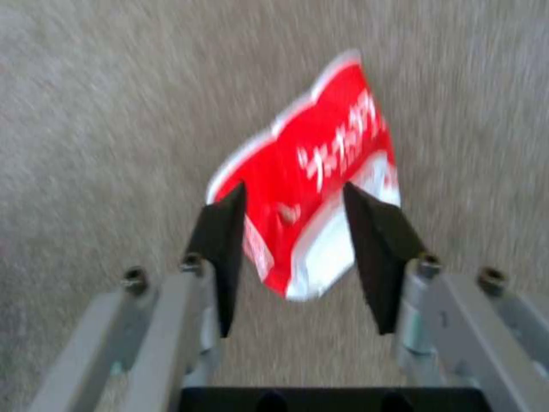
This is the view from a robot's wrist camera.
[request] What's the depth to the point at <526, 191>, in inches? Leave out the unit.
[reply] 9.3
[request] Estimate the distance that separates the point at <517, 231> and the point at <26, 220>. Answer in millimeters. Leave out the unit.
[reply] 466
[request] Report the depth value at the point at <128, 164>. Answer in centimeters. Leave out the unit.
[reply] 27.8
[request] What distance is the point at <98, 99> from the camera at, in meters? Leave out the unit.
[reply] 0.291
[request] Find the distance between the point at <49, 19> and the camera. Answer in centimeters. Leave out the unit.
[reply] 31.0
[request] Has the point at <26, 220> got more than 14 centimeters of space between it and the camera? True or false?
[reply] True.
